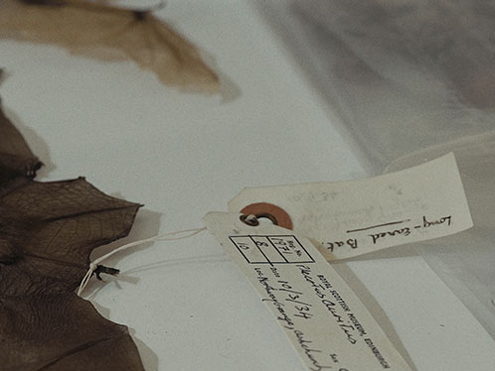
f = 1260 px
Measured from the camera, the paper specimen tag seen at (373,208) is 16 in away.
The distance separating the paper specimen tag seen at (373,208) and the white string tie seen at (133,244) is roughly 3 in.
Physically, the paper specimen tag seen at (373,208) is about 3 in in length.
